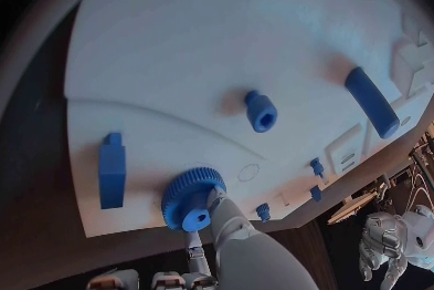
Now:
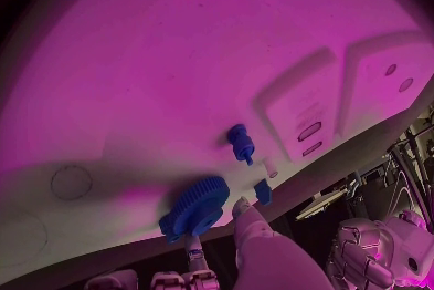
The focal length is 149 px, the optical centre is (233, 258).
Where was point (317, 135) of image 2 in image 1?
[351, 159]
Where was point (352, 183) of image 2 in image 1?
[382, 185]
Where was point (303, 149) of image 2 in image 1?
[343, 167]
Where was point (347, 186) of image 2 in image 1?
[377, 189]
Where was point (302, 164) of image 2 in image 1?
[340, 175]
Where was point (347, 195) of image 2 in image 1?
[377, 198]
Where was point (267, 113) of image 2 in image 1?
[331, 154]
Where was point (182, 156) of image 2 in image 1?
[290, 171]
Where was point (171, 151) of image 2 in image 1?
[288, 168]
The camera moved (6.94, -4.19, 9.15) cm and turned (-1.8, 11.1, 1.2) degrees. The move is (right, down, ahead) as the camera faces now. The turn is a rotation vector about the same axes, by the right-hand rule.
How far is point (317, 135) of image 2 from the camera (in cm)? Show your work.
Same point in image 1: (351, 159)
Lens distortion: too large to triangulate
Depth by eye ≈ 10.8 cm
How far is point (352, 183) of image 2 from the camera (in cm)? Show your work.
Same point in image 1: (382, 185)
Lens distortion: too large to triangulate
Depth by eye ≈ 96.7 cm
